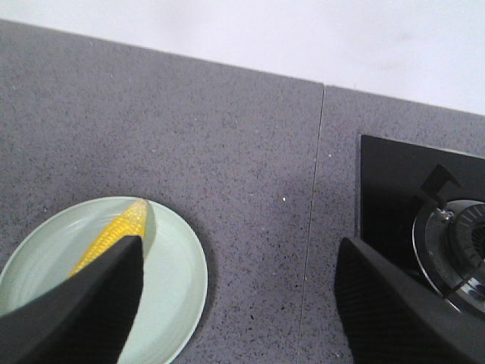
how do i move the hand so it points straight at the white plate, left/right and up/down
Left 6.4 centimetres, down 17.6 centimetres
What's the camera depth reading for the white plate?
36.2 centimetres
